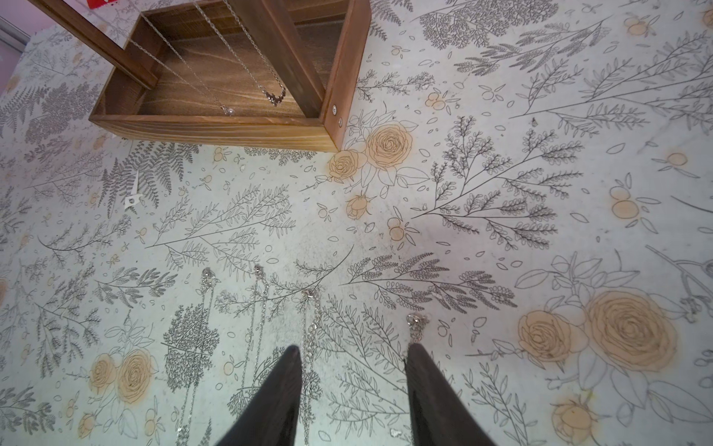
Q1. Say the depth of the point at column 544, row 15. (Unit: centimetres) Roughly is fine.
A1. The point at column 544, row 15 appears at a camera distance of 20 centimeters.

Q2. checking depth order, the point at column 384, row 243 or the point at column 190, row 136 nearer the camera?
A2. Between the point at column 190, row 136 and the point at column 384, row 243, the nearer to the camera turns out to be the point at column 384, row 243.

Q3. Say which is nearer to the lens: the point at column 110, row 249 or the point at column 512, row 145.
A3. Of the point at column 512, row 145 and the point at column 110, row 249, the one nearer the lens is the point at column 512, row 145.

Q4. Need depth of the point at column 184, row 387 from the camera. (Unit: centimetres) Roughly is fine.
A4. The z-distance from the camera to the point at column 184, row 387 is 19 centimeters.

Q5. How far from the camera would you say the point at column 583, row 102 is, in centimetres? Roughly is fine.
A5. From the viewpoint of this photo, the point at column 583, row 102 is 17 centimeters away.

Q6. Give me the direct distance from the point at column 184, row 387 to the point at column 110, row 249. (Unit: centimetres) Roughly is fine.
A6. The distance separating the point at column 184, row 387 and the point at column 110, row 249 is roughly 16 centimeters.

